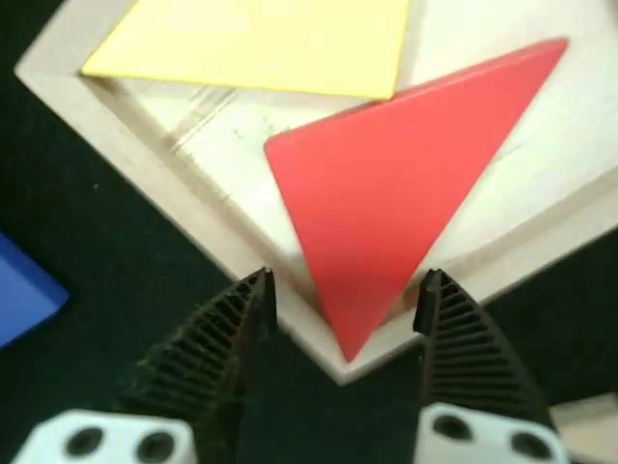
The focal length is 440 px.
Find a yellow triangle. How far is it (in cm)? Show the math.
Pixel: (260, 44)
Opposite edges: (97, 49), (401, 49)
Span in the image = 401 − 97 = 304 px
True span ≈ 6.9 cm
Distance = focal length × true span / span in the image = 440 × 6.9 / 304 = 10.0 cm
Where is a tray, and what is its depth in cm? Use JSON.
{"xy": [145, 126], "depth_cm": 11.2}
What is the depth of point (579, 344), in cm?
13.7
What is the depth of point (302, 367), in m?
0.146
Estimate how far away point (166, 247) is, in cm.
12.6
